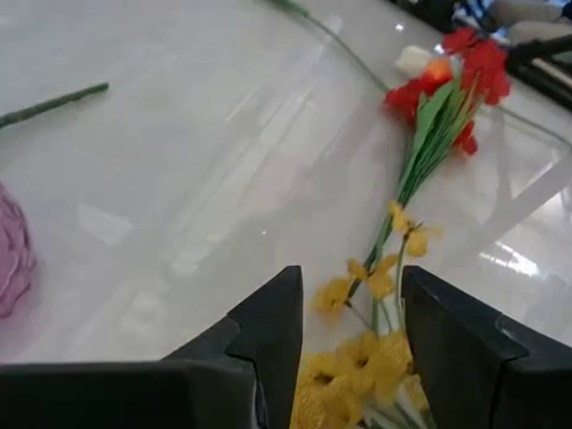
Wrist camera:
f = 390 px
<question>Give the depth of pixel x=141, y=335 relative to the camera. [centimetres] Digits only.</question>
<answer>19.1</answer>
<question>Give the depth of the yellow spray seen at x=352, y=359 relative to the camera. [centimetres] Digits only.</question>
<answer>21.1</answer>
<question>Give the depth of pixel x=472, y=20 relative to the camera. [centimetres] Digits only.</question>
<answer>63.2</answer>
<question>Give the depth of pixel x=215, y=174 relative to the camera. [centimetres] Digits only.</question>
<answer>27.0</answer>
<question>Give the depth of pixel x=47, y=241 relative to the camera. [centimetres] Digits only.</question>
<answer>20.5</answer>
<question>Give the depth of pixel x=11, y=331 relative to the camera. [centimetres] Digits only.</question>
<answer>17.5</answer>
